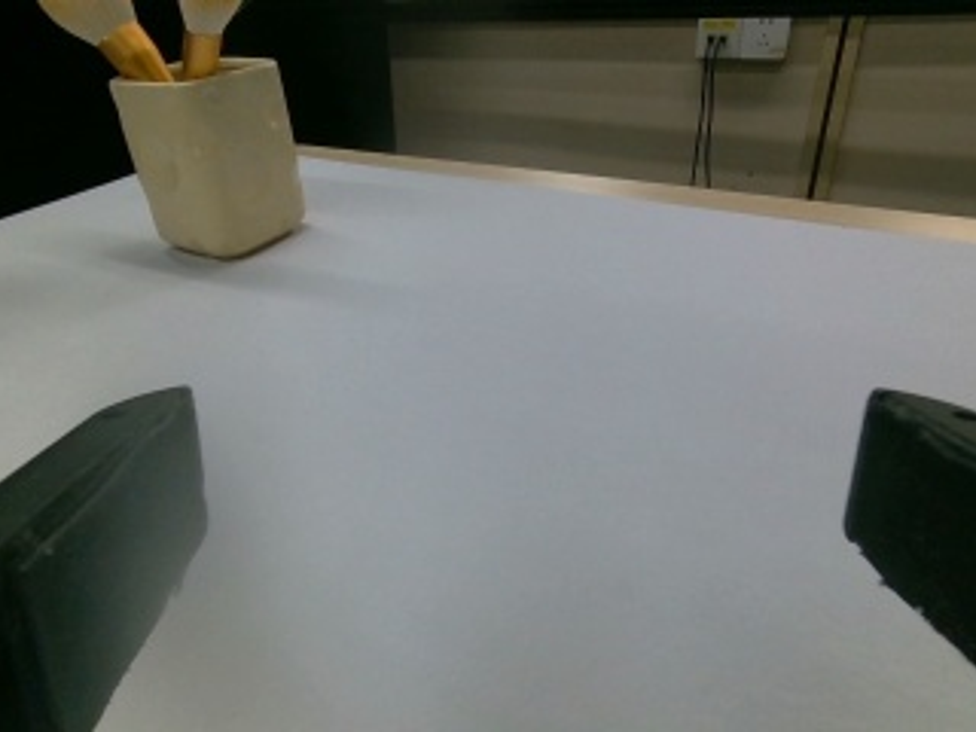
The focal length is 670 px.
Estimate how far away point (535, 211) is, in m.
0.452
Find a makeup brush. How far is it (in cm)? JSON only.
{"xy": [111, 35], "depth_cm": 38.0}
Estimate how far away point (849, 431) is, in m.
0.240
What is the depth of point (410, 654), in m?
0.179
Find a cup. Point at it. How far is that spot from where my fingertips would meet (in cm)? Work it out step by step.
Where the fingertips would meet: pixel (514, 403), depth ≈ 11.2 cm
Cup: pixel (205, 129), depth ≈ 37.8 cm
Forward = object depth - fingertip depth = 37.8 - 11.2 = 26.6 cm
Right of the fingertips ≈ -15.6 cm
Down from the fingertips ≈ -14.1 cm
Distance = √(forward² + right² + down²) = √(26.6² + (-15.6)² + (-14.1)²) = 33.9 cm
